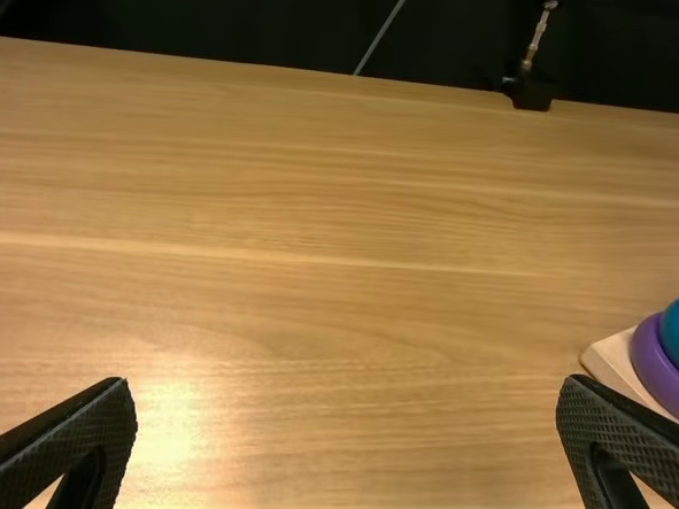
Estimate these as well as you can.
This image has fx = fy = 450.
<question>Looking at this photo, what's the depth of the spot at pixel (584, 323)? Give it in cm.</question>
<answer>Approximately 29.8 cm.</answer>
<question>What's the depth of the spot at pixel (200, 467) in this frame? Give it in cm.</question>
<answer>Approximately 20.2 cm.</answer>
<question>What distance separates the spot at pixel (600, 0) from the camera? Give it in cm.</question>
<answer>Approximately 63.3 cm.</answer>
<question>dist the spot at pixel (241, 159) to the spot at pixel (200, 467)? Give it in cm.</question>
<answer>Approximately 26.7 cm.</answer>
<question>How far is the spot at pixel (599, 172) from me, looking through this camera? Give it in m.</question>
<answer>Approximately 0.460 m.</answer>
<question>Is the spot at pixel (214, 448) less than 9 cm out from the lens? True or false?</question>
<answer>False.</answer>
